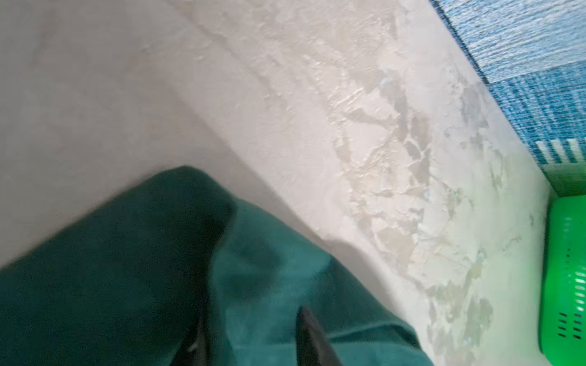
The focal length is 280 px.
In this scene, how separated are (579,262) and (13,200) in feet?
1.719

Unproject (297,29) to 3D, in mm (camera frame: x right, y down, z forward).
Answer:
(2, -69, 130)

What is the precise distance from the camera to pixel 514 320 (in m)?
0.343

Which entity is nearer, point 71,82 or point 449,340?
point 71,82

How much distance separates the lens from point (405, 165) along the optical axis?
195 mm

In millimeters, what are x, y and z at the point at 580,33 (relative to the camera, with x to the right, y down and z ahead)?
(229, -114, 249)

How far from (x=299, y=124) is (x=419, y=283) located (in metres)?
0.145

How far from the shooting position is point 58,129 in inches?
2.79

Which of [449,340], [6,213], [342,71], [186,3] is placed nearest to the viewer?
[6,213]

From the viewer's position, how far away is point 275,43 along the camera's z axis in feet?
0.397

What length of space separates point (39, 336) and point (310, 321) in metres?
0.076

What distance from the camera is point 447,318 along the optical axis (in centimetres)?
23.8

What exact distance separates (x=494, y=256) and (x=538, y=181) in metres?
0.171

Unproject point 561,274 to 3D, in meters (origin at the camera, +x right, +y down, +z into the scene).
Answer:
(0.321, 0.101, 0.393)

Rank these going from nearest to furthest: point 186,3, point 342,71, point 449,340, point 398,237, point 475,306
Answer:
1. point 186,3
2. point 342,71
3. point 398,237
4. point 449,340
5. point 475,306

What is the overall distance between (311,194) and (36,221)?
106mm

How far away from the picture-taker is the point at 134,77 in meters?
0.084

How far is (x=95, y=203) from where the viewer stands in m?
0.078

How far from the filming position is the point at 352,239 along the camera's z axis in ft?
0.527

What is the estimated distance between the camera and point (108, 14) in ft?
0.254

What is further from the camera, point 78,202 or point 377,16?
point 377,16

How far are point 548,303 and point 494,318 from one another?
147 mm
